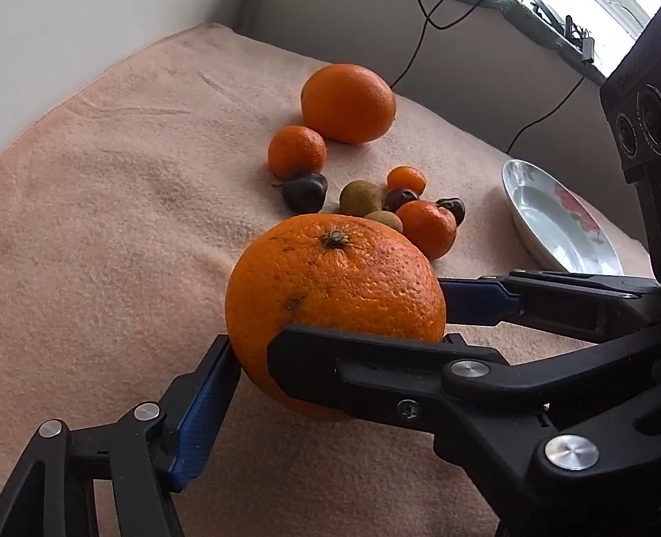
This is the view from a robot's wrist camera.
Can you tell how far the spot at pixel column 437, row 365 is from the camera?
The depth is 63 millimeters.
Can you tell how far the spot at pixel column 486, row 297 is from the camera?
The depth is 130 millimeters.
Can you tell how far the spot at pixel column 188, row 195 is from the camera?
The depth is 182 millimeters.
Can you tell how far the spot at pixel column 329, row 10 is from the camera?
The depth is 428 millimeters.
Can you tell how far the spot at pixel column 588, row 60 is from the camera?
The depth is 396 millimeters.
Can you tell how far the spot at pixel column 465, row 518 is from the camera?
The depth is 126 millimeters.
